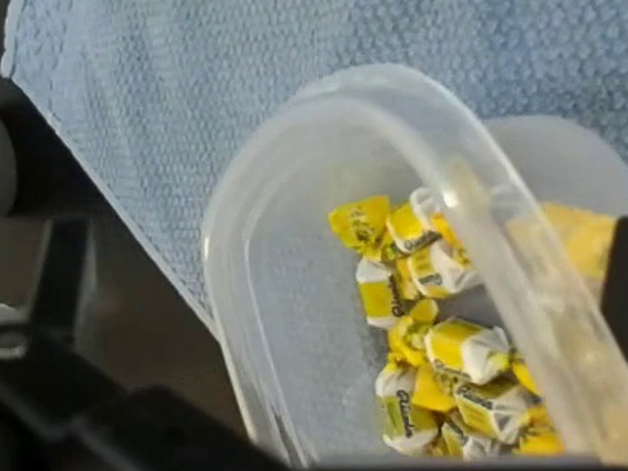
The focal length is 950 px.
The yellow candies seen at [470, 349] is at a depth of 27 centimetres.
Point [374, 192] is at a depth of 31 centimetres.
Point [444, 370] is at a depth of 29 centimetres.
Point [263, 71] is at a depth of 34 centimetres.
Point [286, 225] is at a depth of 32 centimetres.
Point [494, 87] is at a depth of 27 centimetres.
